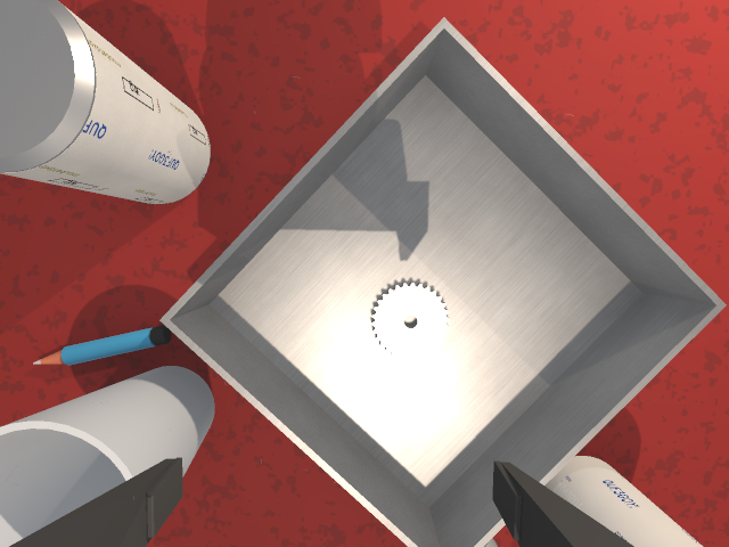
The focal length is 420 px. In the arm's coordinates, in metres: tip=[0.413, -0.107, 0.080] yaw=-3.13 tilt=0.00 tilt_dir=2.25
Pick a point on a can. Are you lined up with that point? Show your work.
Can: pixel (90, 112)
Spot straight below the gripper: (350, 342)
Error right in the picture ≈ -0.090 m
Error up in the picture ≈ 0.108 m
Picture right, in the arm's axes = (cos(yaw), sin(yaw)) = (cos(-3.13), sin(-3.13)) = (-1.000, -0.012)
Picture up, in the arm's axes = (-sin(yaw), cos(yaw)) = (0.012, -1.000)
Move = error right * picture right + error up * picture up = -0.090 * (-1.000, -0.012) + 0.108 * (0.012, -1.000) = (0.091, -0.107) m
Goal = tip + move = (0.413, -0.107) + (0.091, -0.107) = (0.504, -0.214) m
Length of the move = sqrt(0.091^2 + (-0.107)^2) = 0.140 m
Lined up (within 0.02 m)? 0.140 >= 0.02, so no
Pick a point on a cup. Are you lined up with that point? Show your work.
Cup: pixel (109, 423)
Spot straight below the gripper: (350, 342)
Error right in the picture ≈ -0.097 m
Error up in the picture ≈ -0.011 m
Picture right, in the arm's axes = (cos(yaw), sin(yaw)) = (cos(-3.13), sin(-3.13)) = (-1.000, -0.012)
Picture up, in the arm's axes = (-sin(yaw), cos(yaw)) = (0.012, -1.000)
Move = error right * picture right + error up * picture up = -0.097 * (-1.000, -0.012) + (-0.011) * (0.012, -1.000) = (0.097, 0.012) m
Goal = tip + move = (0.413, -0.107) + (0.097, 0.012) = (0.510, -0.095) m
Length of the move = sqrt(0.097^2 + 0.012^2) = 0.098 m
Lined up (within 0.02 m)? 0.098 >= 0.02, so no
